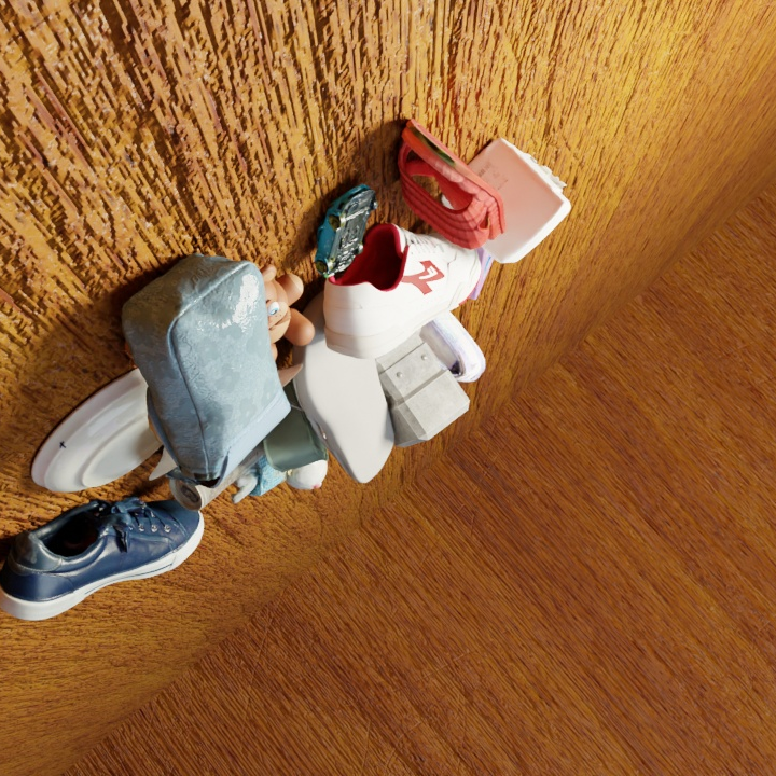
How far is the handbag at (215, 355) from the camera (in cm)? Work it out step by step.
Edge pixels: (175, 263), (237, 465)
Real span across the view ≈ 17.3 cm
Span in the image = √((237 − 175)² + (465 − 263)²) = 211 px
Focal length ≈ 990 px
Depth = focal length × real span ÷ span in the image = 990 × 17.3 ÷ 211 = 81.2 cm
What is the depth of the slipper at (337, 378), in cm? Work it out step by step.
Edge pixels: (305, 310), (394, 447)
Real span across the view ≈ 18.6 cm
Span in the image = √((394 − 305)² + (447 − 310)²) = 163 px
Depth = focal length × real span ÷ span in the image = 990 × 18.6 ÷ 163 = 113.0 cm
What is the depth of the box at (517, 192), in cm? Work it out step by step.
Edge pixels: (469, 161), (545, 238)
Real span across the view ≈ 11.6 cm
Span in the image = √((545 − 469)² + (238 − 161)²) = 108 px
Depth = focal length × real span ÷ span in the image = 990 × 11.6 ÷ 108 = 106.3 cm
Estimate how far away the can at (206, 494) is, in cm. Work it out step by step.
Edge pixels: (168, 482), (263, 452)
Real span across the view ≈ 12.1 cm
Span in the image = √((263 − 168)² + (482 − 452)²) = 100 px
Depth = focal length × real span ÷ span in the image = 990 × 12.1 ÷ 100 = 119.8 cm
